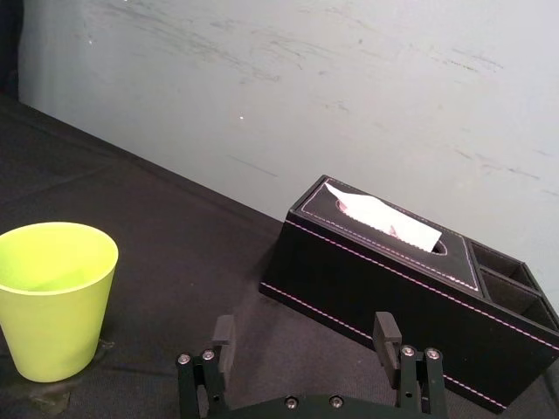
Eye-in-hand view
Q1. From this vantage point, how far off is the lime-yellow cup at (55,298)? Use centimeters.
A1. 16.7 cm

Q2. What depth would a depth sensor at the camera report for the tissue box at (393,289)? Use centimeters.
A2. 28.7 cm

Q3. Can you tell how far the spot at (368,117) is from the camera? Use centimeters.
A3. 63.2 cm

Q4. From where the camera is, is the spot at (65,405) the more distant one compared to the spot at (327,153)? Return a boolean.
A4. False

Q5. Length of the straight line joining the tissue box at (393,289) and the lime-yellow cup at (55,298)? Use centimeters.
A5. 23.7 cm

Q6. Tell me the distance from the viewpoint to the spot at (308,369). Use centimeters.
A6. 27.8 cm

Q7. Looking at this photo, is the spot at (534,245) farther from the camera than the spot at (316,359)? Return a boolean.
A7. True

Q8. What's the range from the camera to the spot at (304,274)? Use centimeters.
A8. 31.3 cm

